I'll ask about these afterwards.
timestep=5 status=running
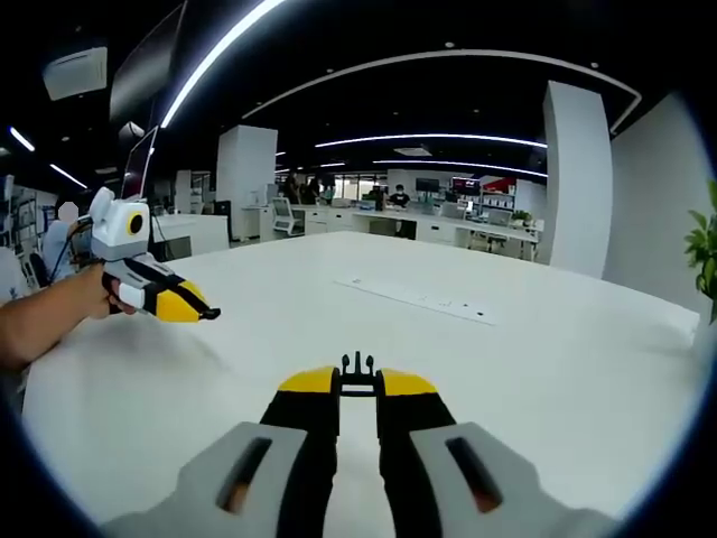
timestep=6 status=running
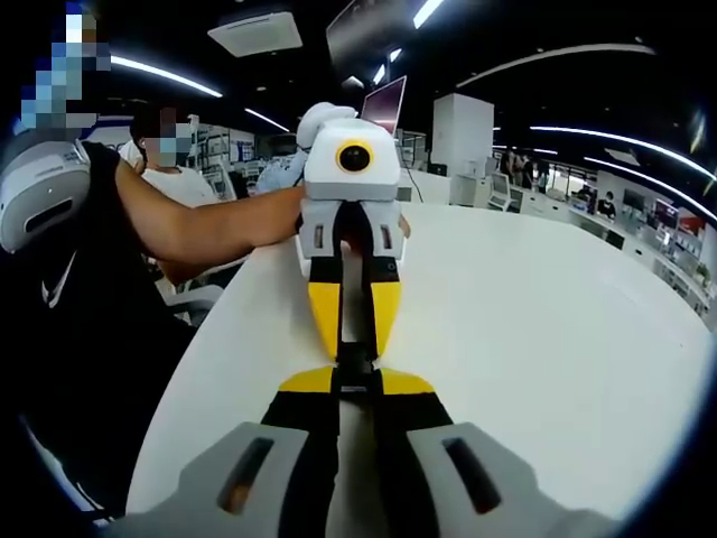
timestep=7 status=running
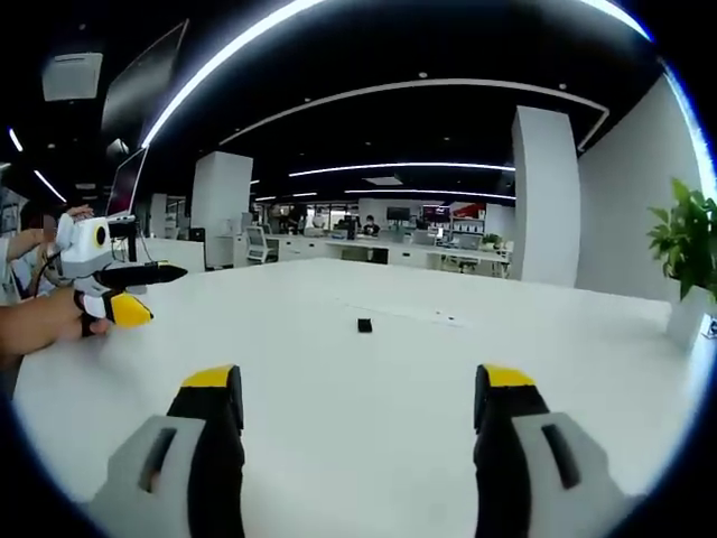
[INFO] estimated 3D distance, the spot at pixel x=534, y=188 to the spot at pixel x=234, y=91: 381 cm
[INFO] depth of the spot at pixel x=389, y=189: 488 cm
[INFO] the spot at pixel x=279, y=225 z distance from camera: 476 cm
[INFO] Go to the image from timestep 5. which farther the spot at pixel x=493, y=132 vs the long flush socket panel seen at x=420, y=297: The spot at pixel x=493, y=132
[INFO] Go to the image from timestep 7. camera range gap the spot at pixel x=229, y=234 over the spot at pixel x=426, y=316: 361 cm
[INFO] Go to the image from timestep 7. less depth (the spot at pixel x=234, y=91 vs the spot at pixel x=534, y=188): The spot at pixel x=534, y=188
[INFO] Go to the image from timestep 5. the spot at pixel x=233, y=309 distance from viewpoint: 31 cm
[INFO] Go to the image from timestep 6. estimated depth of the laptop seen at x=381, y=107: 73 cm
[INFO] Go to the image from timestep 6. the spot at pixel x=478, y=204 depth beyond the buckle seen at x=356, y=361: 338 cm
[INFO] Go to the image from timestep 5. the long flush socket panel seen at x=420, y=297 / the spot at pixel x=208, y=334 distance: 32 cm
